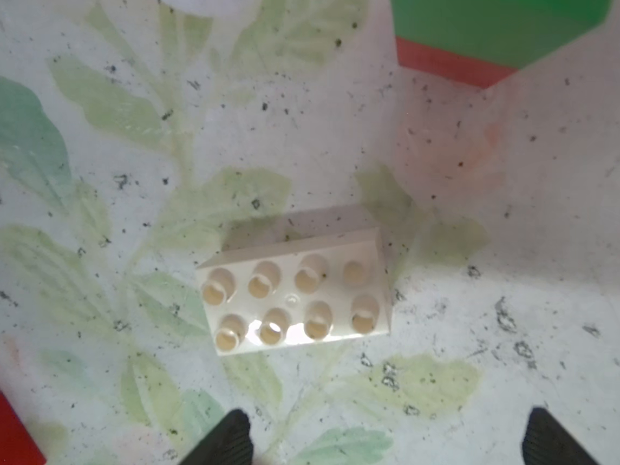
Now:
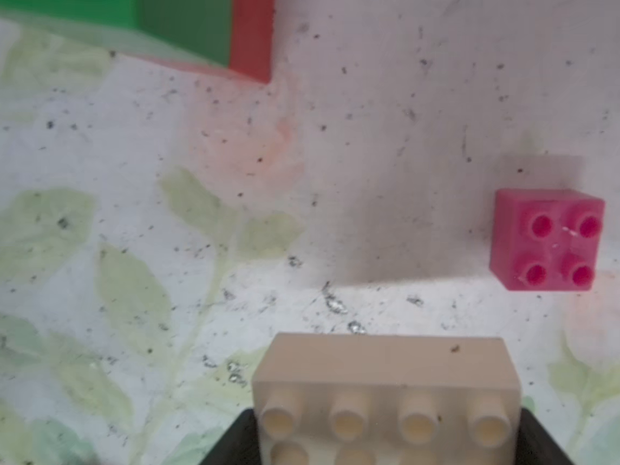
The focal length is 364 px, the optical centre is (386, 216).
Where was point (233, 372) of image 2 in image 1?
[387, 374]
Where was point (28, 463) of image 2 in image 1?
[173, 431]
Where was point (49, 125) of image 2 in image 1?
[263, 107]
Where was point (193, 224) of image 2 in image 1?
[380, 220]
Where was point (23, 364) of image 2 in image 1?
[190, 335]
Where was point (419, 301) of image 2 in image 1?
[596, 331]
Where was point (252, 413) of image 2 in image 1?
on the gripper
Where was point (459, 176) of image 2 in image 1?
out of view
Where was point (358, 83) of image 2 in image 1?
[578, 96]
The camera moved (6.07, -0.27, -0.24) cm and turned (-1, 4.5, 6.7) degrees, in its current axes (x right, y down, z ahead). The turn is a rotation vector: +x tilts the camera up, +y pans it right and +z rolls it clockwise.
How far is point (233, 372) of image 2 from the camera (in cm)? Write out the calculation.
In image 1: (387, 374)
Lens distortion: small, but non-square pixels can throw off triangulation
Depth by eye ≈ 15.4 cm
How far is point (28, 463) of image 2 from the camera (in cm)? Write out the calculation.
In image 1: (173, 431)
Lens distortion: small, but non-square pixels can throw off triangulation
Depth by eye ≈ 15.9 cm
